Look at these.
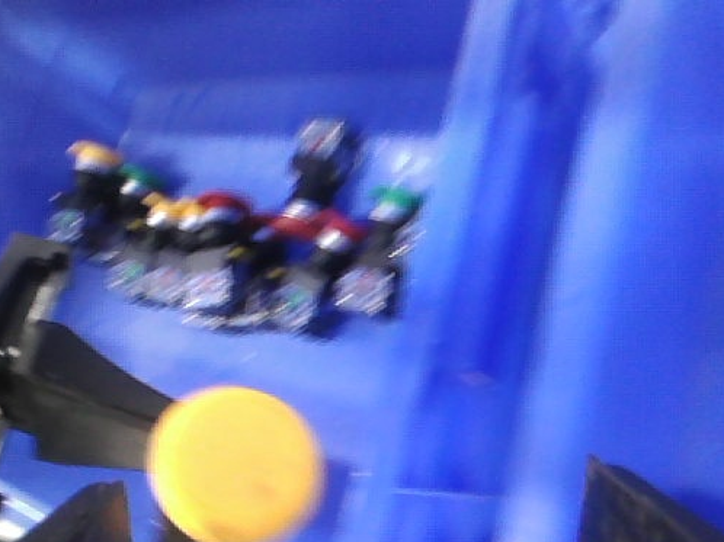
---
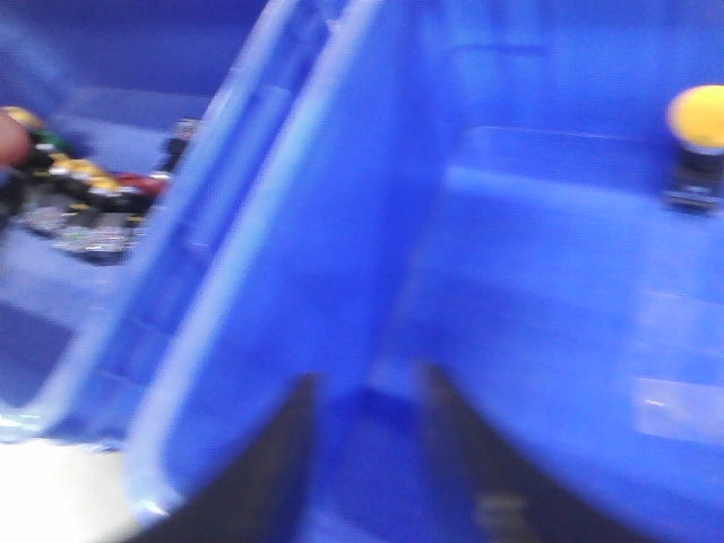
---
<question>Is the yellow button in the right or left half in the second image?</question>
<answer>Right</answer>
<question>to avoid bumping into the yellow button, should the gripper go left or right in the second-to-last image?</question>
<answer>Right</answer>
